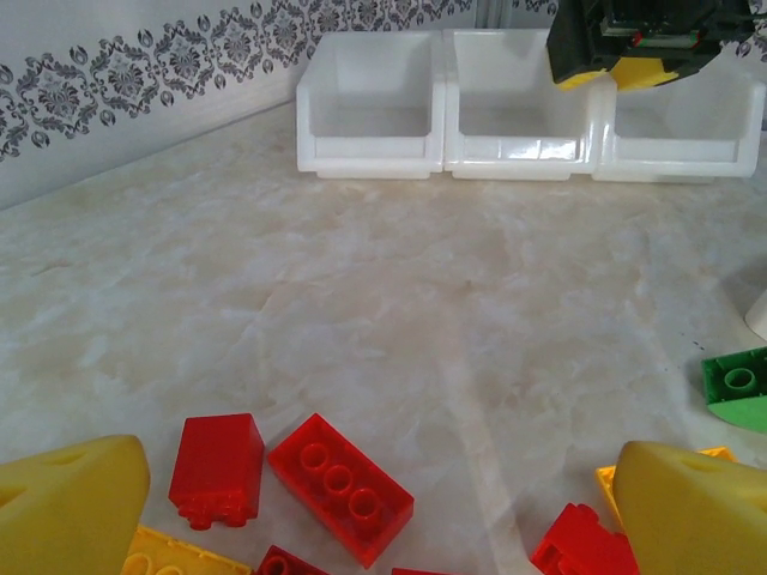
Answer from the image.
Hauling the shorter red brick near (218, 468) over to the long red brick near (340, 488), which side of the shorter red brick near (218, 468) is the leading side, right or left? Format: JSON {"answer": "right"}
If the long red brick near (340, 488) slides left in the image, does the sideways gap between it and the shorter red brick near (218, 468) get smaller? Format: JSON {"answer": "yes"}
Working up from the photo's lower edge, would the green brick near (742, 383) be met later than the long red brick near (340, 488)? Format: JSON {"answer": "yes"}
